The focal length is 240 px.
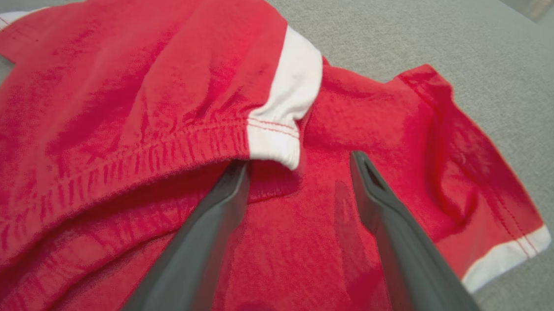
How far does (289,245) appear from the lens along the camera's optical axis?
0.106m

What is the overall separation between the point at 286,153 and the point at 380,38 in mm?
182

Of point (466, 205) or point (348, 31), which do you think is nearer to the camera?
point (466, 205)

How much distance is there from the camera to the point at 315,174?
0.123 meters

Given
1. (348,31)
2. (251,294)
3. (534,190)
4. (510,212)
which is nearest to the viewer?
(251,294)

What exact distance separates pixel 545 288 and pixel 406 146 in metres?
0.107

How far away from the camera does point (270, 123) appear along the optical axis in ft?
0.318

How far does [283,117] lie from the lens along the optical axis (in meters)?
0.101

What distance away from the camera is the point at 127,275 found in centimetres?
9.3

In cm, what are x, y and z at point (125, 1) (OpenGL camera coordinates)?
(-7.9, 8.0, -12.3)

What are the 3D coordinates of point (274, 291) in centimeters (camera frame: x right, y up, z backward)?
(-0.1, -5.4, -9.7)

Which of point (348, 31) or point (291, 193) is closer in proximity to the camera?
point (291, 193)

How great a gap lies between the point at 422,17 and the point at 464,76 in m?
0.108

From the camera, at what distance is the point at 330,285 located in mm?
100

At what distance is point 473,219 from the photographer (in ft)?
0.370

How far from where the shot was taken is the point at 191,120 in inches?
3.57

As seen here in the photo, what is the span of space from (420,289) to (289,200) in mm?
66

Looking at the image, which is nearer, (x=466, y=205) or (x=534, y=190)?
(x=466, y=205)

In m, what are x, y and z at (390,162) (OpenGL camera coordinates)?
(0.063, -0.004, -0.129)

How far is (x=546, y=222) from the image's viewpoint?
0.444 feet

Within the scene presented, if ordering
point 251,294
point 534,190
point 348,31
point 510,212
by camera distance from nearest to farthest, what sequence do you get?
1. point 251,294
2. point 510,212
3. point 534,190
4. point 348,31

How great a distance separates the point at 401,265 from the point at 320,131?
0.078m

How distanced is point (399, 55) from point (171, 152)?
0.203m
